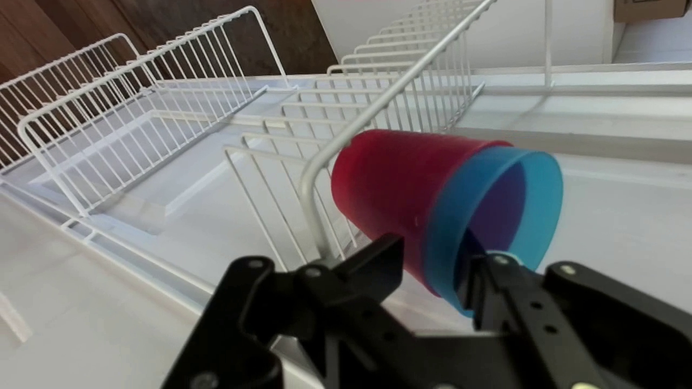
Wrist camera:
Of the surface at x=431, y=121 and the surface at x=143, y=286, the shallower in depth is the surface at x=143, y=286.
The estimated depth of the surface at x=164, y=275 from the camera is 308 mm.
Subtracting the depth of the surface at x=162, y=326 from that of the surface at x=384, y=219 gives -82 mm.
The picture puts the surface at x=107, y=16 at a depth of 779 mm.
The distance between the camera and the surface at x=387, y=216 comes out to 181 mm.
